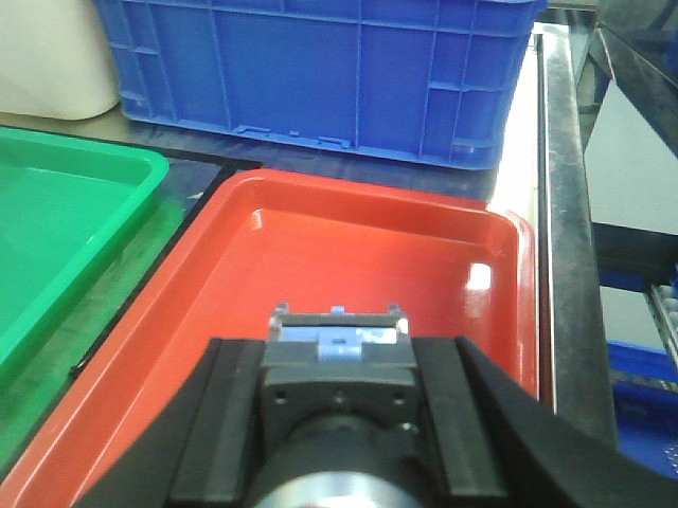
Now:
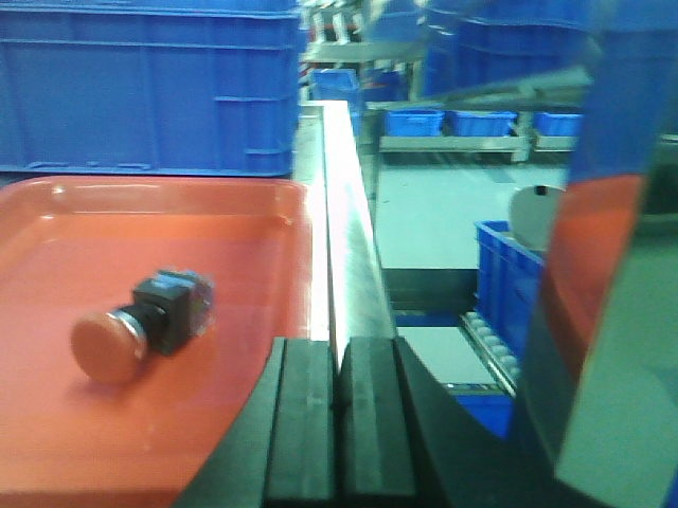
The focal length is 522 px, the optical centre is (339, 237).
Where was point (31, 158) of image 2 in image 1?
[237, 122]
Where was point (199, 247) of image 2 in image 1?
[402, 288]
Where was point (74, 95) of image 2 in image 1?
[283, 68]
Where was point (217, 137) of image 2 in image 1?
[424, 123]
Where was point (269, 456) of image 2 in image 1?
on the gripper
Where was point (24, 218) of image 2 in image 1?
[239, 217]
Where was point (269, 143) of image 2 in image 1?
[483, 135]
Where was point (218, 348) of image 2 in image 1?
hidden
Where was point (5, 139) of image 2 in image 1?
[216, 102]
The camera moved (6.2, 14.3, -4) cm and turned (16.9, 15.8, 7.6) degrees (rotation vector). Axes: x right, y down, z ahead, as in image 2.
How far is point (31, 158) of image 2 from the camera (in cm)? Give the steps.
In image 1: (237, 122)
Lens distortion: small
With the camera's turn undone = (237, 122) rotated by (-16.9, -15.8, -7.6) degrees = (72, 301)
Disparity in y = 301 - 158 = 143 px
Pixels from centre = 301 - 237 = 64 px
Depth = (focal length * move down - pixels from centre * move ahead) / disparity = (522 * 14.3 - 64 * (-4)) / 143 = (7464.6 - (-256)) / 143 = 7720.6 / 143 = 54.0 cm
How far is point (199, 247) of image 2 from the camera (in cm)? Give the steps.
In image 1: (402, 288)
Lens distortion: small
With the camera's turn undone = (402, 288) rotated by (-16.9, -15.8, -7.6) degrees = (273, 454)
Disparity in y = 454 - 247 = 207 px
Pixels from centre = 454 - 237 = 217 px
Depth = (focal length * move down - pixels from centre * move ahead) / disparity = (522 * 14.3 - 217 * (-4)) / 207 = (7464.6 - (-868)) / 207 = 8332.6 / 207 = 40.3 cm
